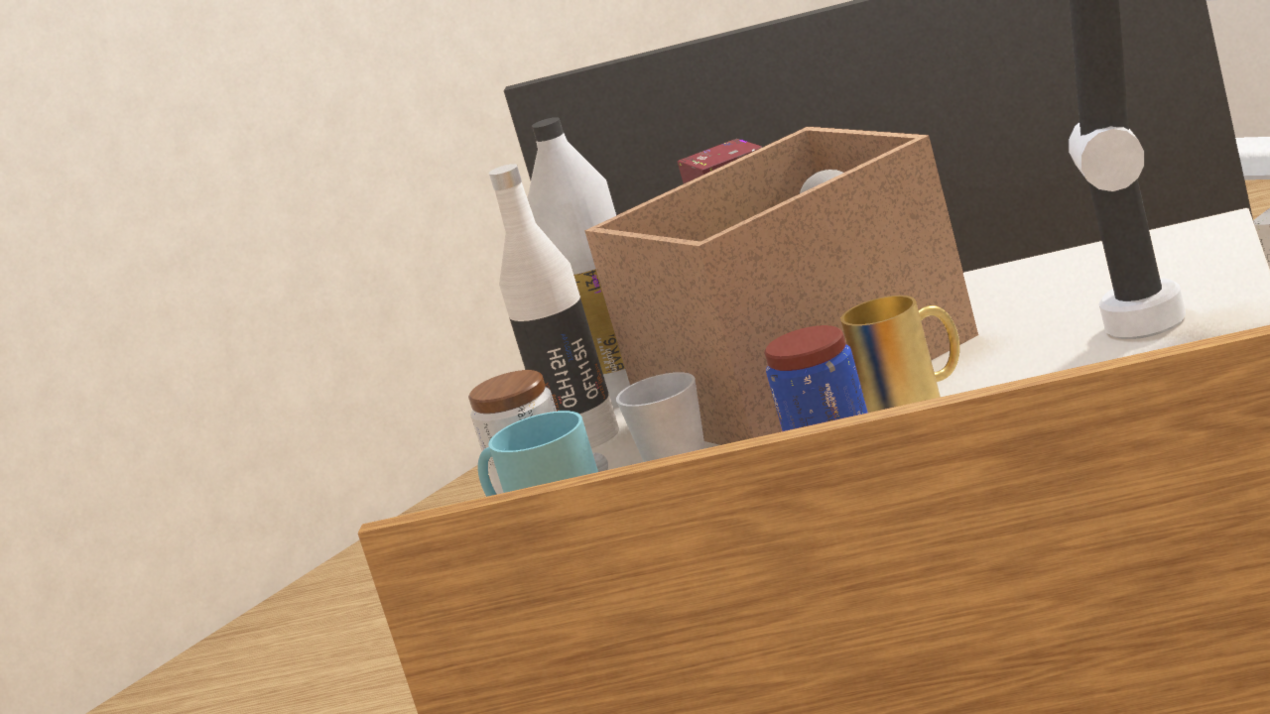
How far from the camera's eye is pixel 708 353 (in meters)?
2.724

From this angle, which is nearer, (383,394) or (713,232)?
(713,232)

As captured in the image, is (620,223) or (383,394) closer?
(620,223)

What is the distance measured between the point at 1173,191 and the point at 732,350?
0.773 metres

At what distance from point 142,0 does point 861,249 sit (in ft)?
8.809

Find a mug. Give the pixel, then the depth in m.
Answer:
(896, 351), 2.650 m

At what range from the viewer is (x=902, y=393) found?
2.663 metres

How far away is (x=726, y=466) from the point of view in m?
2.278

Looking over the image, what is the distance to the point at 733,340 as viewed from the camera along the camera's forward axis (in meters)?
2.695

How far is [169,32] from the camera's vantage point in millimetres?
5186

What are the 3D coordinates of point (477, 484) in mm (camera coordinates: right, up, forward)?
(-320, -259, 5662)

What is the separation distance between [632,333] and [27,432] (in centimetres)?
241.8

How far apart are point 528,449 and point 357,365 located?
2983mm

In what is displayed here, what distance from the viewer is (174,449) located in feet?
17.115

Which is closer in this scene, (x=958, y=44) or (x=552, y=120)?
(x=552, y=120)

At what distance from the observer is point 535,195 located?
9.560 ft

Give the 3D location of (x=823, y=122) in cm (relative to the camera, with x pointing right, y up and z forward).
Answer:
(21.9, 27.4, 324.2)

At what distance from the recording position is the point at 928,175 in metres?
2.809
